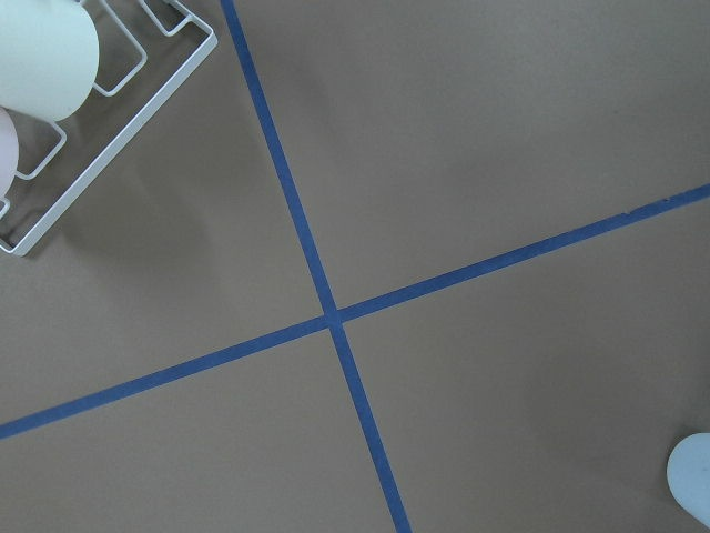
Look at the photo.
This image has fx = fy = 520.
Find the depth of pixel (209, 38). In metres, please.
0.398 metres from the camera.
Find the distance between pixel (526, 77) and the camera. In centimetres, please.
It's about 40.3 centimetres away.
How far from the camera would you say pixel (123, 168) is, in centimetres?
Approximately 39.5 centimetres.
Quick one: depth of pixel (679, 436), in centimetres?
It's 36.2 centimetres away.
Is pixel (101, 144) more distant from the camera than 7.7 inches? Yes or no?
yes
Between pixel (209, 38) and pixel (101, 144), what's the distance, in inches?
Around 4.6 inches.
